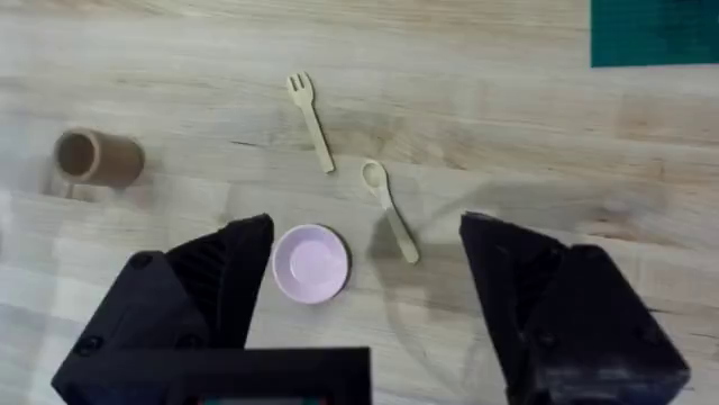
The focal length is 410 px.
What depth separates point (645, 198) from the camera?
1.210 feet

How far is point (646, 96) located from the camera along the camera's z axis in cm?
37.4

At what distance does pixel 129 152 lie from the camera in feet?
1.480

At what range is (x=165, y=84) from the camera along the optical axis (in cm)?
47.1

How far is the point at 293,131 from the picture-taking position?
0.437 m

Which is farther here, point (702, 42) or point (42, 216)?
point (42, 216)

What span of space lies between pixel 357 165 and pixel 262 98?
0.131 metres

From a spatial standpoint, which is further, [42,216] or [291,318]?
[42,216]

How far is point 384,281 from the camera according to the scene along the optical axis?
40.9 centimetres

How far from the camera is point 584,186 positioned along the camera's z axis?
0.379m

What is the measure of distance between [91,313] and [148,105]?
0.248 meters

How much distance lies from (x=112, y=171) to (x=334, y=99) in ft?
0.806

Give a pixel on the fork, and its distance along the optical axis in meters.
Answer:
(303, 96), 0.435 meters

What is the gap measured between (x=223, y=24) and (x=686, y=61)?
46.5cm

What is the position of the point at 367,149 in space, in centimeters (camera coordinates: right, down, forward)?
(0.4, -4.9, 42.0)

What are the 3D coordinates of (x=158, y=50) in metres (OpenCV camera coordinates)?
(-0.238, -0.170, 0.476)

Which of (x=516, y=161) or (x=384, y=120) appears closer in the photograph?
(x=516, y=161)

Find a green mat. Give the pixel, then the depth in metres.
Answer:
(654, 32), 0.375 metres

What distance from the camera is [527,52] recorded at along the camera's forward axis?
1.302 feet
